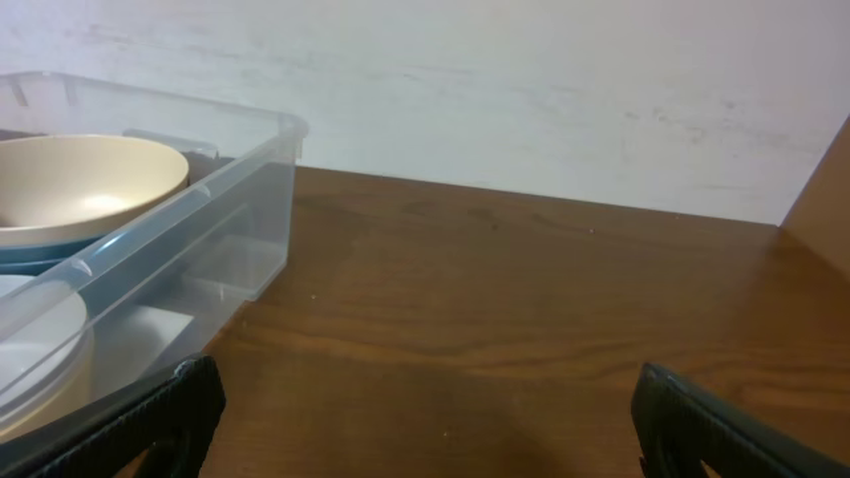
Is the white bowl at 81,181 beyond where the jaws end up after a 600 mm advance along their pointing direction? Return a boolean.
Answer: False
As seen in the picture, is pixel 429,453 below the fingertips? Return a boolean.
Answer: True.
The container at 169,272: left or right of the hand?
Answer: The container at 169,272? left.
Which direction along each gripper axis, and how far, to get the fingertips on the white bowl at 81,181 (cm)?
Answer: In the end effector's own frame, reaching the white bowl at 81,181 takes a move of 30.3 cm to the left, 4.1 cm down and 29.0 cm forward.
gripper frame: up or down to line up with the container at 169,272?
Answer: In the gripper's frame, pointing straight at the container at 169,272 requires the gripper to move down.
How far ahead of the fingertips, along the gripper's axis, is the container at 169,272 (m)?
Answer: 0.140 m in the pointing direction.
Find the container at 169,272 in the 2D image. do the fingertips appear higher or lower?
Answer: In the 2D image, the fingertips appear lower than the container at 169,272.
